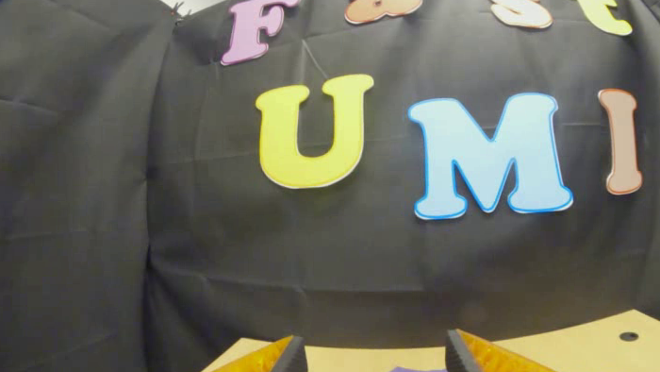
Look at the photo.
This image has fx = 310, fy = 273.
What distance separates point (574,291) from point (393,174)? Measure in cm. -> It comes to 61.3 cm.
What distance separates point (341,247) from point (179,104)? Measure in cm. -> It comes to 90.8 cm.
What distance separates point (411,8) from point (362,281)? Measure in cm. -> It comes to 95.6 cm.
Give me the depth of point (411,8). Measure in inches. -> About 31.5 in.
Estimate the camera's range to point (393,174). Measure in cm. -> Roughly 74.4 cm from the viewpoint.
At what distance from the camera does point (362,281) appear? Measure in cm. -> I'd estimate 73.5 cm.
